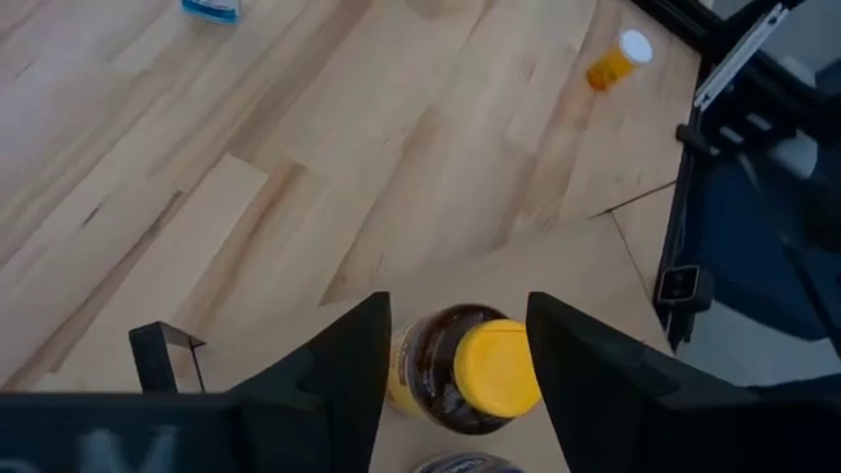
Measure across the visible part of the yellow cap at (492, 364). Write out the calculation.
Real size ≈ 4.5 cm
Edges: (483, 323), (504, 416)
Size in the image = √((504 − 483)² + (416 − 323)²) = 95 px
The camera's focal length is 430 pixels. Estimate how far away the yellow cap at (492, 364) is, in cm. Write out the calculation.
Distance from the camera = focal length × real size ÷ size in the image = 430 × 4.5 ÷ 95 = 20.4 cm
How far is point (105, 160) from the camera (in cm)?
33.7
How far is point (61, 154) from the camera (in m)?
0.328
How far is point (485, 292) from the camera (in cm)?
37.1
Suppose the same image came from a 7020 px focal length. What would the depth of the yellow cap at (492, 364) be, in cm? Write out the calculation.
Distance from the camera = focal length × real size ÷ size in the image = 7020 × 4.5 ÷ 95 = 332.5 cm
